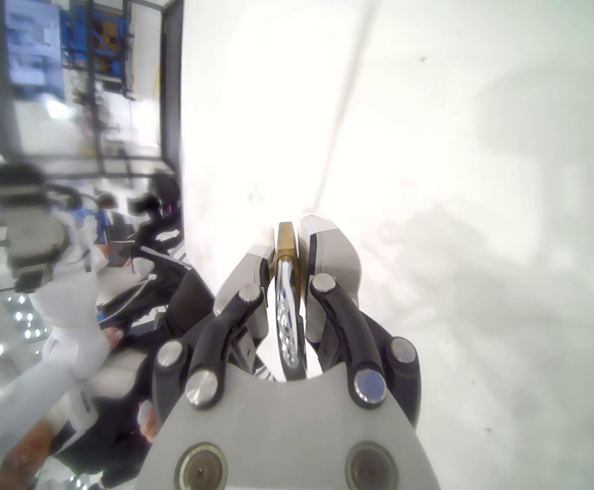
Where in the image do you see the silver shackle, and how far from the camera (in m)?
(288, 319), 0.095 m

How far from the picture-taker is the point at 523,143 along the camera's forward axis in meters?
0.103

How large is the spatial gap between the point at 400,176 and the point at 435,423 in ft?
0.607

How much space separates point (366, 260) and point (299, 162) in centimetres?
11.4

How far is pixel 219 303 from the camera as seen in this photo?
0.276 ft

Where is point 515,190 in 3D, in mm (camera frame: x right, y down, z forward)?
(114, -24, 108)

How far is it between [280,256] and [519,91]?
0.142 metres

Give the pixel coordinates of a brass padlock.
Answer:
(286, 242)

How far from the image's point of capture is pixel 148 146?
303.1cm

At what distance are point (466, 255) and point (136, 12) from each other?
166.62 inches

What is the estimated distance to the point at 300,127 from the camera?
21.0 cm

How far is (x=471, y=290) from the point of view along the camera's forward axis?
13.0 cm

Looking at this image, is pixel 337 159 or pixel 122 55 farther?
pixel 122 55

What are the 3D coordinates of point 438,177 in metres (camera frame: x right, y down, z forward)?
(0.089, -0.037, 0.134)

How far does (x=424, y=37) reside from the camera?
0.125 m

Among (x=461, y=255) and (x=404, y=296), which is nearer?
(x=461, y=255)

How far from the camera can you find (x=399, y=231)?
158 millimetres

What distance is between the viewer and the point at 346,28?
16.0 cm

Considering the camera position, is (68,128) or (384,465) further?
(68,128)
